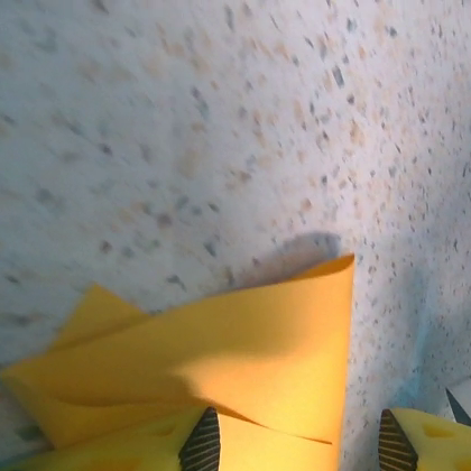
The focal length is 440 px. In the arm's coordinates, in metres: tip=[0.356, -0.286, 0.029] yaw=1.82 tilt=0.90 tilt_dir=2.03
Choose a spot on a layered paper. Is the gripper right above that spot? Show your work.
Layered paper: pixel (259, 336)
Going straight down, the gripper lands at: (244, 400)
Error right in the picture: about 0.005 m
Error up in the picture: about 0.015 m
Picture right, in the arm's axes = (cos(yaw), sin(yaw)) = (cos(1.82), sin(1.82)) = (-0.247, 0.969)
Picture up, in the arm's axes = (-sin(yaw), cos(yaw)) = (-0.969, -0.247)
Move = error right * picture right + error up * picture up = 0.005 * (-0.247, 0.969) + 0.015 * (-0.969, -0.247) = (-0.016, 0.001) m
Target = tip + move = (0.356, -0.286) + (-0.016, 0.001) = (0.340, -0.285) m
Distance to move = sqrt((-0.016)^2 + 0.001^2) = 0.016 m
Lined up (within 0.02 m)? 0.016 < 0.02, so yes
